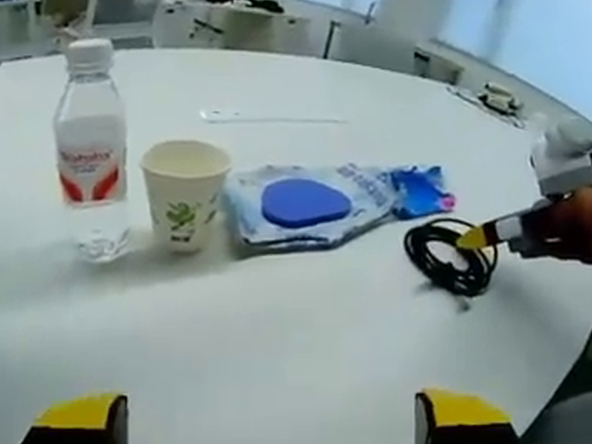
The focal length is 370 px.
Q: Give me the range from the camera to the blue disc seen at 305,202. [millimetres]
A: That's 397 mm.
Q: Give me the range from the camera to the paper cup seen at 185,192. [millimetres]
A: That's 273 mm.
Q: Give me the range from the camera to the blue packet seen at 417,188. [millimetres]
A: That's 489 mm.
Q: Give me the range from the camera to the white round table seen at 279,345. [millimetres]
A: That's 261 mm.
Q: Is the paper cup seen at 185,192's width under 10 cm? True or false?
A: true
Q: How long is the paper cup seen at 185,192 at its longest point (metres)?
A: My estimate is 0.10 m.
